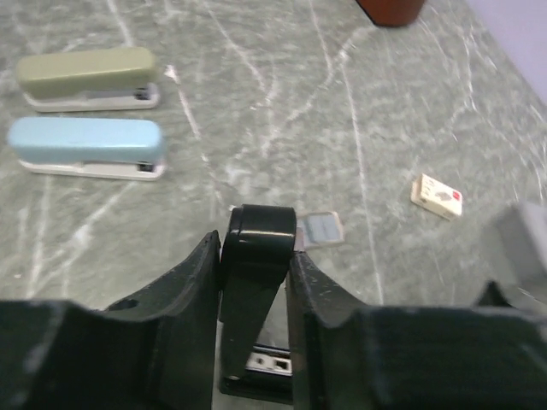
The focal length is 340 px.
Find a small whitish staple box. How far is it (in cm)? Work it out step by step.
Position in the image: (436, 196)
Edge pixels: (412, 185), (461, 210)
Size in pixels = √((461 − 412)² + (210 − 185)²) = 55 px
Actual size ≈ 5.9 cm
Distance = focal length × actual size ÷ size in pixels = 340 × 5.9 ÷ 55 = 36.5 cm
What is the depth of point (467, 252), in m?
0.366
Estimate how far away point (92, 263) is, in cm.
24.6
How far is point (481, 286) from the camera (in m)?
0.352
